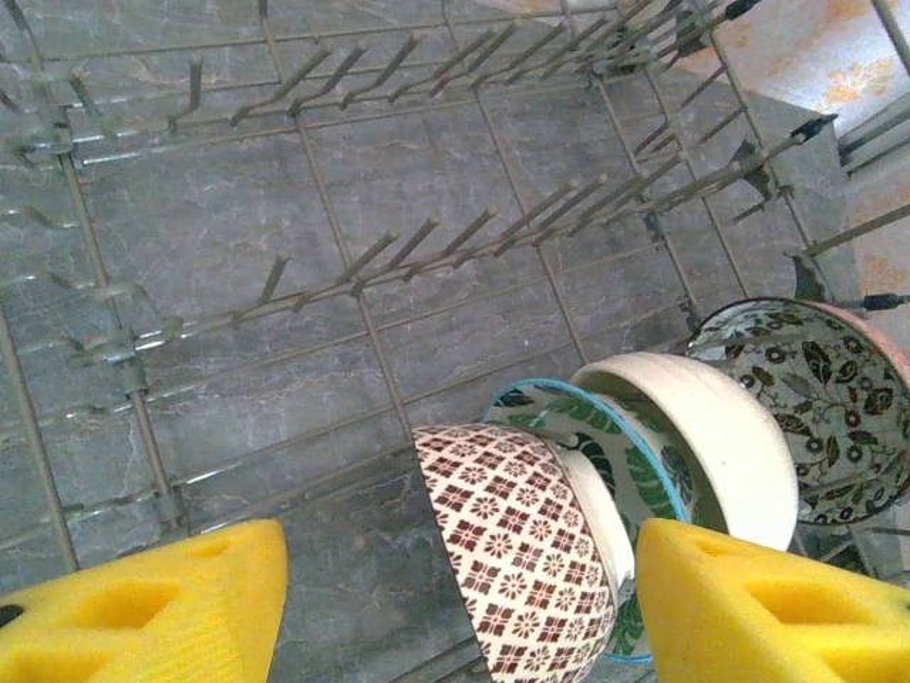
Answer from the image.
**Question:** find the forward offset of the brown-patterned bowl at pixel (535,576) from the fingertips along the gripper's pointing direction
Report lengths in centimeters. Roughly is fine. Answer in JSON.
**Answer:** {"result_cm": 6}

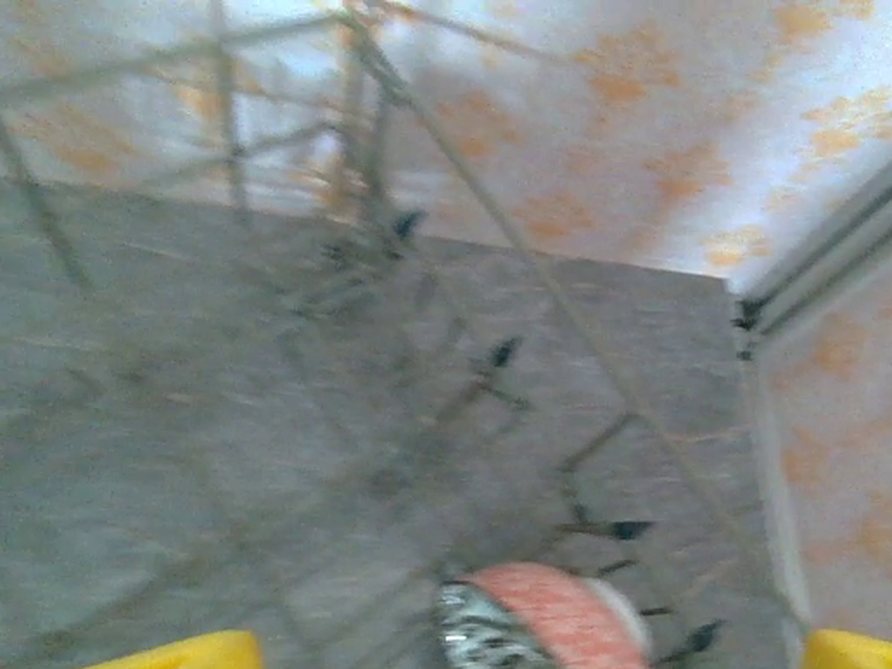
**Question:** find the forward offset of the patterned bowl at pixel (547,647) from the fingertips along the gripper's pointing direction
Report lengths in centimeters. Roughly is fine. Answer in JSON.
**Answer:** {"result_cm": 12}

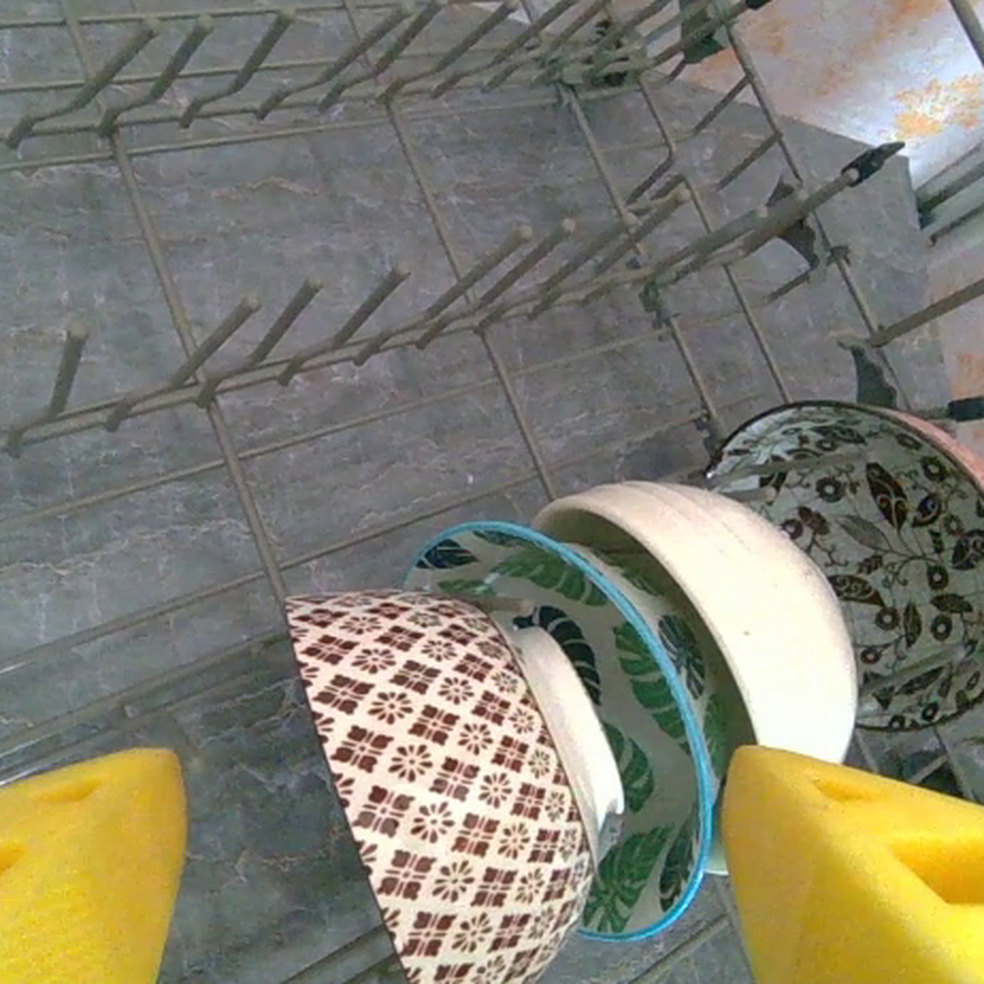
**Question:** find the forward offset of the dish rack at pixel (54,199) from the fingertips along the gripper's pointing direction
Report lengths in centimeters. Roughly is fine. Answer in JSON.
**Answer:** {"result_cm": 26}

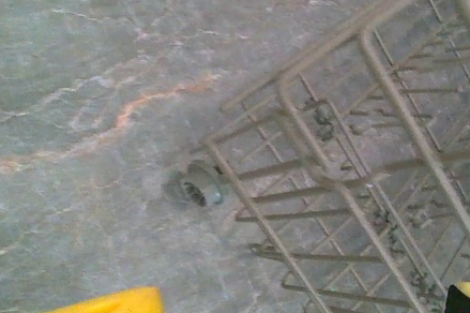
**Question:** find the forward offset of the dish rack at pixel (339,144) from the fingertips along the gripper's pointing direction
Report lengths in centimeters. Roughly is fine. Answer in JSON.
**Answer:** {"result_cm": 29}

